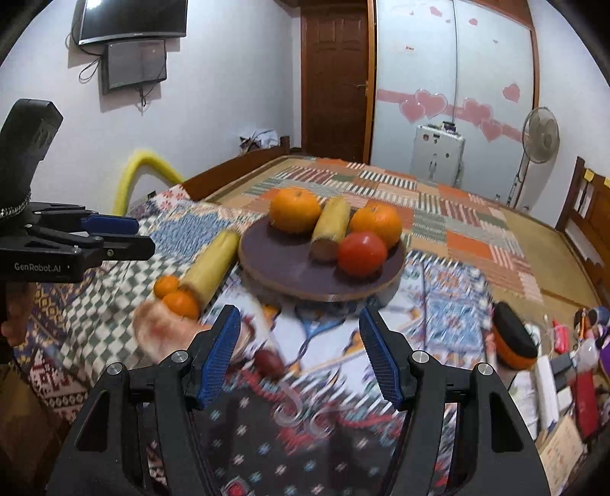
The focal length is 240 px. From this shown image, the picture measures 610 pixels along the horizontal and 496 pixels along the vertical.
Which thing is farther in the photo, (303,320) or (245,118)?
(245,118)

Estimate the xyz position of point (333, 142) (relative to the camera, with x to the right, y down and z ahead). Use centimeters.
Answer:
(43.0, -133.0, 260.5)

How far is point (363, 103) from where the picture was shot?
216.5 centimetres

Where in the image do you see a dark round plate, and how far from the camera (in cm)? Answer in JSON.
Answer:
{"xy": [290, 263], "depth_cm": 26.9}

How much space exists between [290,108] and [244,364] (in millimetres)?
2967

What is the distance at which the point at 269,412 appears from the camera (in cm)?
14.0

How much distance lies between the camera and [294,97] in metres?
2.46

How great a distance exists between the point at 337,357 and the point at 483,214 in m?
1.09

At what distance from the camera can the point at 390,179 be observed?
108.7 cm

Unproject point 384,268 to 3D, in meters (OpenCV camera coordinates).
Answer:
(0.095, 0.016, 0.249)

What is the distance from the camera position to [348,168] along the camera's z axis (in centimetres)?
119.7

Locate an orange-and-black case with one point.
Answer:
[513,341]

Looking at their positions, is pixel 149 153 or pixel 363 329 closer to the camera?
pixel 363 329

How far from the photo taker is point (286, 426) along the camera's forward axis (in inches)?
5.18

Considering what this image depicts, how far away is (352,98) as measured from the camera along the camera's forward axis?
218.7 cm

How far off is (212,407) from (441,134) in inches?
71.98

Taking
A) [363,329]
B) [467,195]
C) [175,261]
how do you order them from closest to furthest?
[363,329] < [175,261] < [467,195]

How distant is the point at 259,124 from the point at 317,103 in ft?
2.82

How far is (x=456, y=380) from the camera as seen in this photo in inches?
2.46
